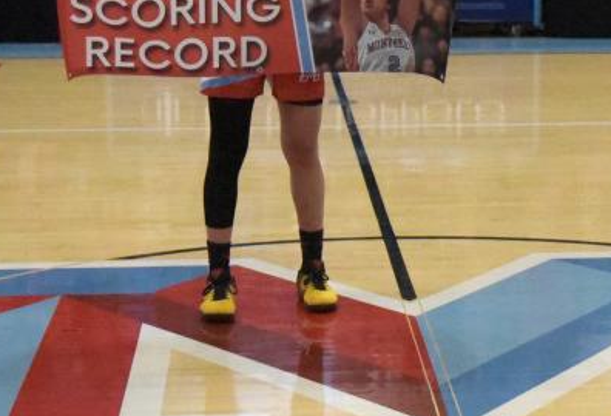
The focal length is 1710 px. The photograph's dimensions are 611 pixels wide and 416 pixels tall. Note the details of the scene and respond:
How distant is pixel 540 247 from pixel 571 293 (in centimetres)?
74

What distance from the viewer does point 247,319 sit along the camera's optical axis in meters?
6.37

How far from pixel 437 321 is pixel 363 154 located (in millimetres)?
3198

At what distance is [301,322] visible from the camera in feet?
20.7

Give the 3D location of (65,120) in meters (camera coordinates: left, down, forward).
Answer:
(1.47, -0.54, 10.73)

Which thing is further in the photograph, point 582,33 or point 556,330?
point 582,33

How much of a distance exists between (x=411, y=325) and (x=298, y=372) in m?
0.65

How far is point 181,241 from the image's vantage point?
7.63m

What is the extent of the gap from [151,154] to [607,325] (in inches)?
155

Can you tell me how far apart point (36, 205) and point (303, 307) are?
2.35 metres

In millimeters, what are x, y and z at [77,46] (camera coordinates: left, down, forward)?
(839, -599, 6431)

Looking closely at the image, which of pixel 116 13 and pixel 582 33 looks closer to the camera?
pixel 116 13

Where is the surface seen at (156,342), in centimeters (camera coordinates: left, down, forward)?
(52, 48, 615)

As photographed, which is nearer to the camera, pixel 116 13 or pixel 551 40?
pixel 116 13

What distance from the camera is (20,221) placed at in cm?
810

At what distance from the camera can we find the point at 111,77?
41.2 feet

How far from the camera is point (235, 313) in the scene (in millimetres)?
6378

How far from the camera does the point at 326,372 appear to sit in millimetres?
5767

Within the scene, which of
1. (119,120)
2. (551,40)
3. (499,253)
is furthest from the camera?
(551,40)

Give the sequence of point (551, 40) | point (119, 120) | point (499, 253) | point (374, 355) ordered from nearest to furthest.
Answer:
point (374, 355) → point (499, 253) → point (119, 120) → point (551, 40)

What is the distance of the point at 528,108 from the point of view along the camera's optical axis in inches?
429

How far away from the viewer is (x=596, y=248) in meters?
7.33

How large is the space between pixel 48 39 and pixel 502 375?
930cm
